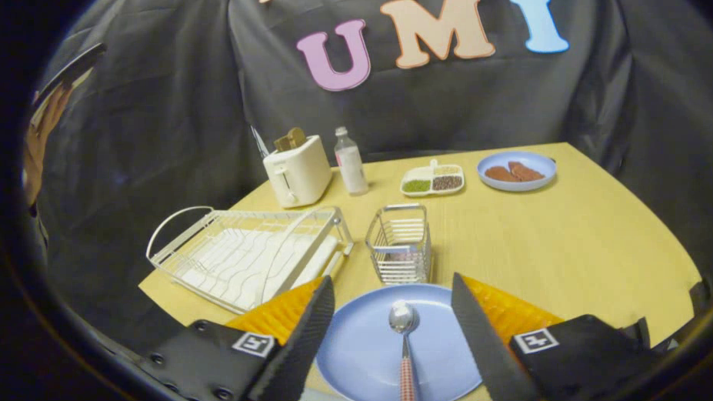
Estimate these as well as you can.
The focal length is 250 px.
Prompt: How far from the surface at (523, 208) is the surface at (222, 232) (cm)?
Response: 74.6

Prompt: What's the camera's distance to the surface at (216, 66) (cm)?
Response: 92.3

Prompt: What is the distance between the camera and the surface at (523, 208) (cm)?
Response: 41.8

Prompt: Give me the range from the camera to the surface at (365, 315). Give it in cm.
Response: 31.1

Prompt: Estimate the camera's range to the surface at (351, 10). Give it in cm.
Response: 69.4

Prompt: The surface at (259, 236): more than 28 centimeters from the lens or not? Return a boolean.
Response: true

